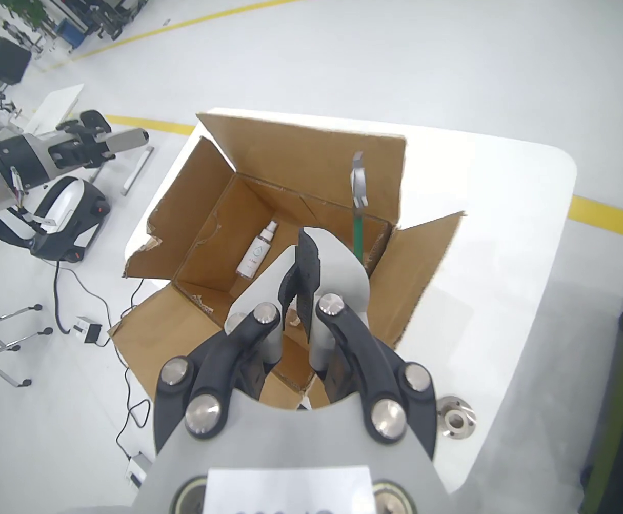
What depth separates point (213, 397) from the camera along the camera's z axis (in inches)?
2.34

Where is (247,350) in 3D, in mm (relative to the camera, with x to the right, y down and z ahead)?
(-21, 30, 78)

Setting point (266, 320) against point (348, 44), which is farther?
point (348, 44)

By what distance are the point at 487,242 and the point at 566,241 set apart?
77.1cm

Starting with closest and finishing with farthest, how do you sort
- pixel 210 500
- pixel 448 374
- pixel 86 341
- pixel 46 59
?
1. pixel 210 500
2. pixel 448 374
3. pixel 86 341
4. pixel 46 59

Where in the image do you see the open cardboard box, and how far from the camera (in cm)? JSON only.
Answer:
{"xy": [312, 144], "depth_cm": 26.1}

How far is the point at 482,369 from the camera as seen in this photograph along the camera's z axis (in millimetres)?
362

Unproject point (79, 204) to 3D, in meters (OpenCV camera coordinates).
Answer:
(-1.669, -0.373, 1.625)

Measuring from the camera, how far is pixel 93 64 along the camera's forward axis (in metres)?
3.346

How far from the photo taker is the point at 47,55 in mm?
3852

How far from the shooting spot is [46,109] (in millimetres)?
1561

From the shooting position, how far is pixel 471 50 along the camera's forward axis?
1.196 m

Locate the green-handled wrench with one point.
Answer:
(359, 233)

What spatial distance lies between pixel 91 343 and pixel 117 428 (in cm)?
58.4

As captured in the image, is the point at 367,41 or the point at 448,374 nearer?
the point at 448,374

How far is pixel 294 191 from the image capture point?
383 mm

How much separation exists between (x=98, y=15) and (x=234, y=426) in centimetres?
585.5

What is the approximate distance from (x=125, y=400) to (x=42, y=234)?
1.316m

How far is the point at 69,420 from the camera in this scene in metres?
1.379
